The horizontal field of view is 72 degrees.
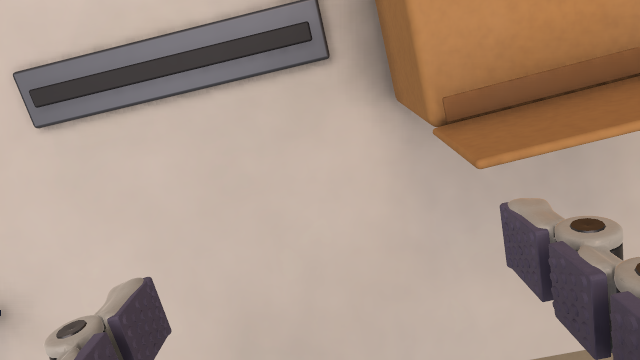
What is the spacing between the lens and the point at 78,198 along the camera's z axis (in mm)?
367

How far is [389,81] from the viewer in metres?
0.336

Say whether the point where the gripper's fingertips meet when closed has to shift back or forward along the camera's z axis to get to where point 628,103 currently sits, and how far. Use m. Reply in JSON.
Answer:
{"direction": "forward", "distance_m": 0.030}

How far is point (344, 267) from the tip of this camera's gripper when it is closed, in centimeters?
24.1

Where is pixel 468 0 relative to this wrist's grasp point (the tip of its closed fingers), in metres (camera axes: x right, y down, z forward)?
(0.068, -0.115, 0.061)

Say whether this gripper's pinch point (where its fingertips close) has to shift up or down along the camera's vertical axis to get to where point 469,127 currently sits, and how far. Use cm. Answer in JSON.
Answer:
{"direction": "up", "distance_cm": 5.5}

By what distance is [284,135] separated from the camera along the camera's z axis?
35.0cm

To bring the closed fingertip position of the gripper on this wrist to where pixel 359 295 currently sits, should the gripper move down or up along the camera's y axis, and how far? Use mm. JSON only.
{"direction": "down", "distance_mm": 73}

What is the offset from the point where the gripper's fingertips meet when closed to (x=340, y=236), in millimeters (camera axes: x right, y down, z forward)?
(15, 18, 228)

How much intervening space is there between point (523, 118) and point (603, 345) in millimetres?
122

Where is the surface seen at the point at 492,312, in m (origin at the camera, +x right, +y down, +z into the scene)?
(0.155, 0.119, 0.394)

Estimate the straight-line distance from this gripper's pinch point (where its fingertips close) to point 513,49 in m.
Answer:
0.148

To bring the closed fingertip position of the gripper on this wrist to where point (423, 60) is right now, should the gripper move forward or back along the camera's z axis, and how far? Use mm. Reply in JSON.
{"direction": "forward", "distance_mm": 71}

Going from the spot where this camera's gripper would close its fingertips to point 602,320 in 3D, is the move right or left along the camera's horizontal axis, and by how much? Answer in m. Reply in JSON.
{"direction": "right", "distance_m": 0.060}

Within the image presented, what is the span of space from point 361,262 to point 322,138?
0.115 meters

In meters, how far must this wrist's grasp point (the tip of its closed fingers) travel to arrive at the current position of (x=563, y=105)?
0.137

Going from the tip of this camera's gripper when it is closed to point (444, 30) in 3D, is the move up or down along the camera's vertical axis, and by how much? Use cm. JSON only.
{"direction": "up", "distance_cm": 10.3}

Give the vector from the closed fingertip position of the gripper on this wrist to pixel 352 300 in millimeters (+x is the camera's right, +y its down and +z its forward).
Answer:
(27, 78, 245)

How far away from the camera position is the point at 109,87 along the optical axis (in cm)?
33.1

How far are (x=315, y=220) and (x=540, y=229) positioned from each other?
262 millimetres
